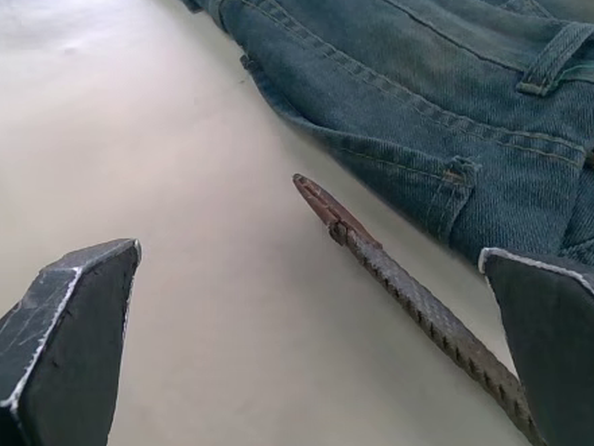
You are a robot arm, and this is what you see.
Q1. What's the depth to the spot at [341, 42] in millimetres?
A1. Looks like 264 mm.

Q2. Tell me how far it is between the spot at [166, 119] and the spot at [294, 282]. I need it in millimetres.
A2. About 112 mm, straight-line.

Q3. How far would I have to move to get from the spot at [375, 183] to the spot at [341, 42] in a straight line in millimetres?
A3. Straight line: 93 mm.

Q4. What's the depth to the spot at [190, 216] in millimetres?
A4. That's 216 mm.

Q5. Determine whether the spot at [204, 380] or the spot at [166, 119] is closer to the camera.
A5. The spot at [204, 380] is closest.

